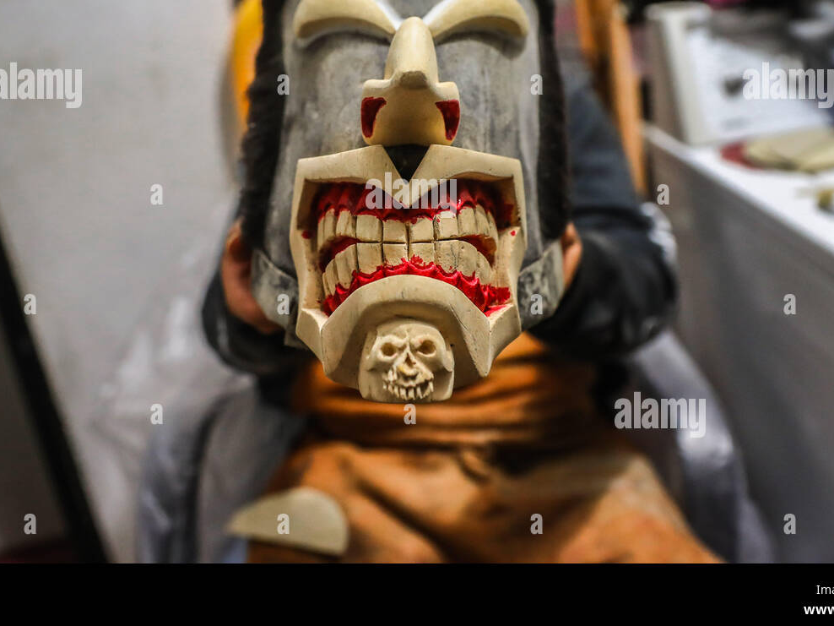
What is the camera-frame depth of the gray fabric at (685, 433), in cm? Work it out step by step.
Edges: (627, 358), (774, 562)
Actual size parallel to the image plane ≈ 28.8 cm
Apparent size = √((774 − 627)² + (562 − 358)²) = 251 px
Focal length ≈ 750 px
Distance = focal length × actual size / apparent size = 750 × 28.8 / 251 = 86.1 cm
